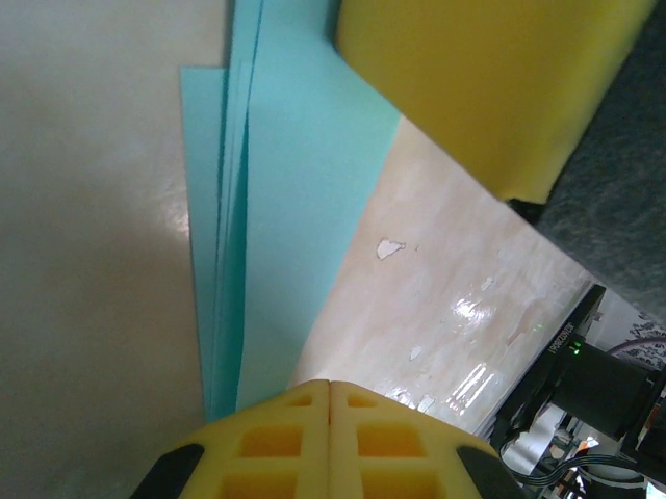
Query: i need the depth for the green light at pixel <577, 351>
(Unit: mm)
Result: 342 millimetres
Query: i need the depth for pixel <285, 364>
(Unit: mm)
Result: 90 millimetres
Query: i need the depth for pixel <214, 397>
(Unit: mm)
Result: 78 millimetres
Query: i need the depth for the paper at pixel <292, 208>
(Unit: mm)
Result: 73 millimetres
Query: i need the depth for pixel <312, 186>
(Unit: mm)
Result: 74 millimetres
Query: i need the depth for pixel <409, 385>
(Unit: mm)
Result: 149 millimetres
